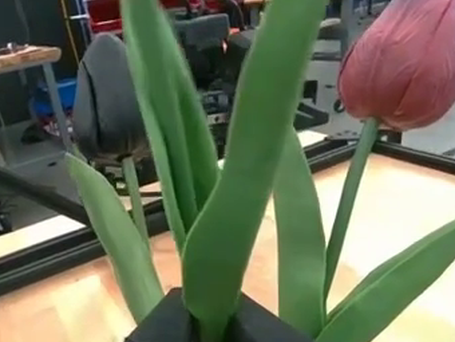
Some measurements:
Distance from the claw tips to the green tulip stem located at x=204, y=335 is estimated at 0.6in.
